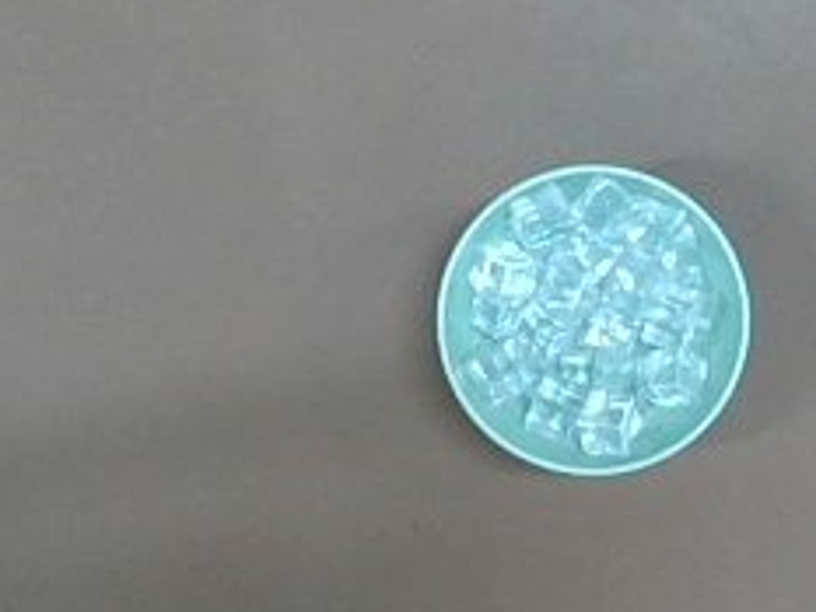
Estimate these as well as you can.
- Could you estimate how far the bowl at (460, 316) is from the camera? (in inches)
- approximately 23.5 in
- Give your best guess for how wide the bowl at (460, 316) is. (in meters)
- approximately 0.135 m
